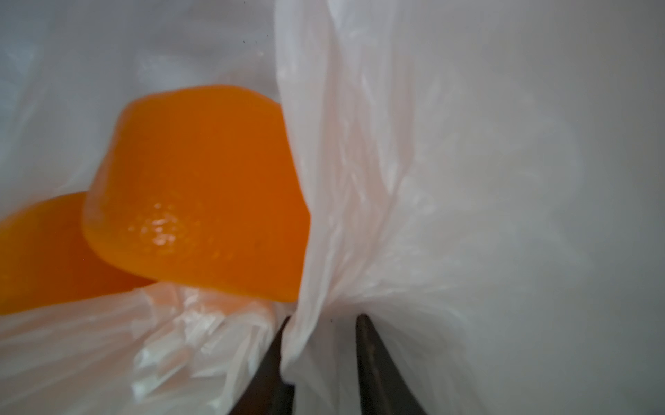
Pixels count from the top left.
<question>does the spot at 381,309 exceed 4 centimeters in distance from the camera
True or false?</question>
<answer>true</answer>
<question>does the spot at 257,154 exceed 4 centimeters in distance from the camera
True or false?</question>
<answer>true</answer>
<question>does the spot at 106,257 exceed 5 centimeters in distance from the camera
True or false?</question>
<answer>true</answer>
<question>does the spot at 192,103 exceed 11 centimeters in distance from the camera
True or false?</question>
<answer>false</answer>
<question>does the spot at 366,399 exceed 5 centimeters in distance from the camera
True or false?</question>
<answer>true</answer>
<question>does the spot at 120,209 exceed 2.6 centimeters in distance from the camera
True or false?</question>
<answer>true</answer>
